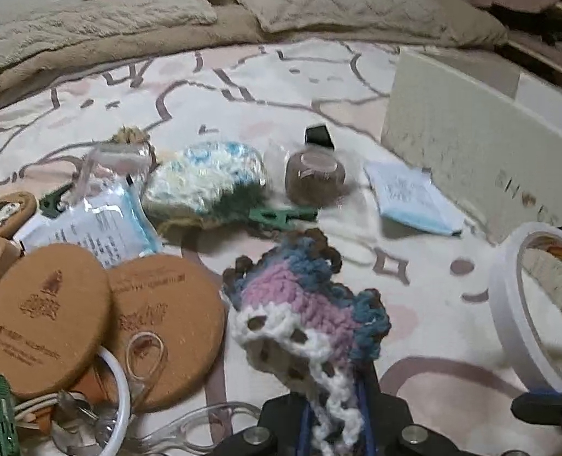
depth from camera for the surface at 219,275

214 mm

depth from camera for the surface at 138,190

238 mm

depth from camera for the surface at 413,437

65 mm

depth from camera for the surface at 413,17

857 mm

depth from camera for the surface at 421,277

213 mm

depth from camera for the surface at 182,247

233 mm

